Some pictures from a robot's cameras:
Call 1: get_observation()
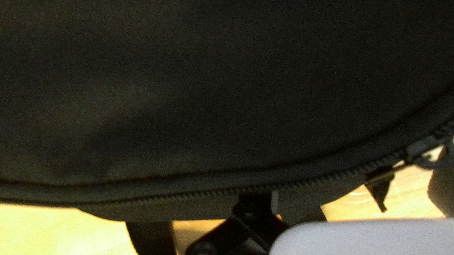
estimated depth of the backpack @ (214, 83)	101 mm
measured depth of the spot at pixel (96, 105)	102 mm
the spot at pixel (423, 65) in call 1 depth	94 mm
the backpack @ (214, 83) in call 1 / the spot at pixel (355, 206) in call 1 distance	146 mm
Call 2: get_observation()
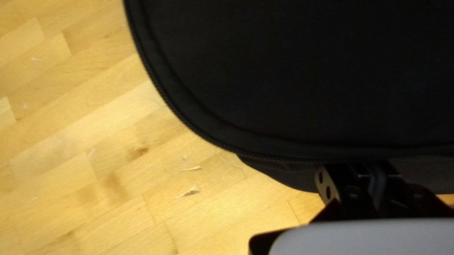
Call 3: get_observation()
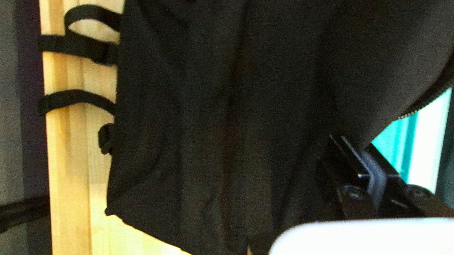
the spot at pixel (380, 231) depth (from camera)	79 mm
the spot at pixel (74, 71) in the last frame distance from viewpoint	444 mm
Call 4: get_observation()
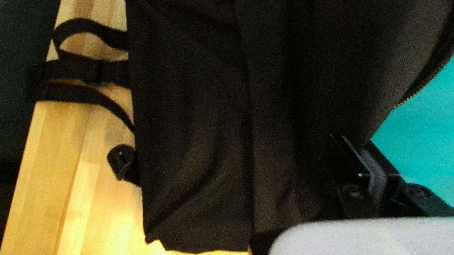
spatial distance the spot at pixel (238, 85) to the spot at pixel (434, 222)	236 mm
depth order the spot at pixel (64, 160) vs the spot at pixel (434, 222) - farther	the spot at pixel (64, 160)
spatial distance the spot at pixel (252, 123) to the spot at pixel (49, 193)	275 mm
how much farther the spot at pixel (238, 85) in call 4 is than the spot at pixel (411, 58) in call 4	162 mm
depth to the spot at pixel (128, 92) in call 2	259 mm
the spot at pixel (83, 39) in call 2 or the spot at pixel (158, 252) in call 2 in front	the spot at pixel (158, 252) in call 2
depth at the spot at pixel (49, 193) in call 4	375 mm
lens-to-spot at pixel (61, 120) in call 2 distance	266 mm
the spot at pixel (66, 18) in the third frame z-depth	393 mm
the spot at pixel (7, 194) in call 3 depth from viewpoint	560 mm
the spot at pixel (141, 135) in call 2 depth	251 mm
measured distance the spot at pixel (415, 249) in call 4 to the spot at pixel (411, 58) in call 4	101 mm
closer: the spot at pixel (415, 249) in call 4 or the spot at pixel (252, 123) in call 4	the spot at pixel (415, 249) in call 4
